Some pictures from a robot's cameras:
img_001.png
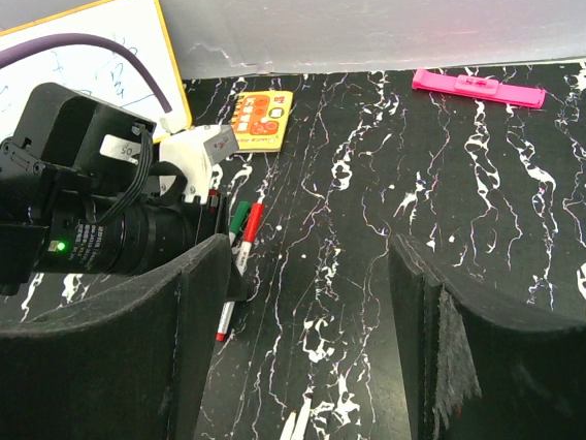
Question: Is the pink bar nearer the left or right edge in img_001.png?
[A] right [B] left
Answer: A

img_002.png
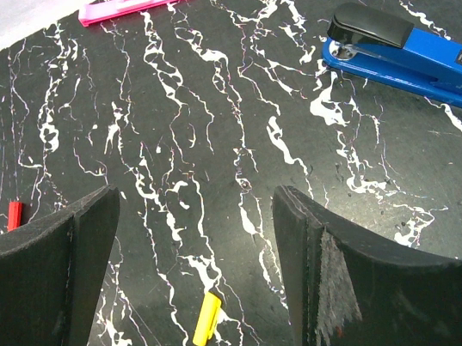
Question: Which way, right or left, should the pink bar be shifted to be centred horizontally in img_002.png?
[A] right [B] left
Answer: A

